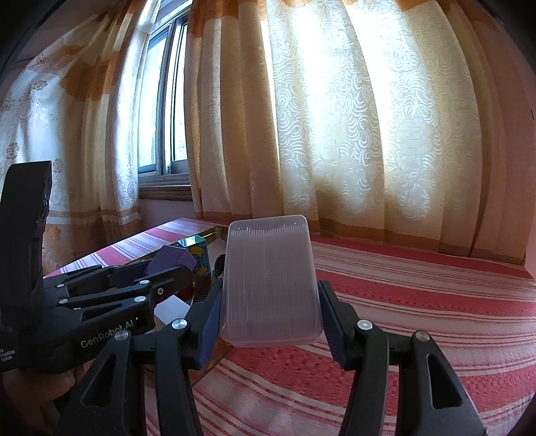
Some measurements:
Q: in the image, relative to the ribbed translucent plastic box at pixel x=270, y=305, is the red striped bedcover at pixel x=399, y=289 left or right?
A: right
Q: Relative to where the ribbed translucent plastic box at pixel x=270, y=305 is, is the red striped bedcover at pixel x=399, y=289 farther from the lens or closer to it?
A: farther
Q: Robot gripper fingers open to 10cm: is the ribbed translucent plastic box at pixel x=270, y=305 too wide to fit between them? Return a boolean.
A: false
